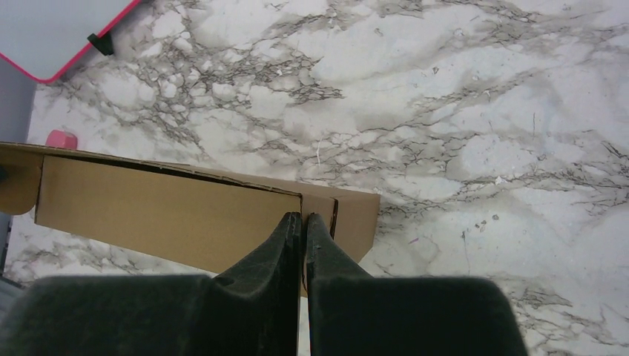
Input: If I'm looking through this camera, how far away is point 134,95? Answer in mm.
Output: ~479 mm
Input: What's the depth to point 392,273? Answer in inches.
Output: ~13.8 in
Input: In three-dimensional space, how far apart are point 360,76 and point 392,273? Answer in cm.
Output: ~22.4 cm
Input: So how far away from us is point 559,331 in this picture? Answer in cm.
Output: ~30.0 cm
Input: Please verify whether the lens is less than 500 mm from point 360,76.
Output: yes
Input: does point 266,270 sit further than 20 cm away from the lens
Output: no
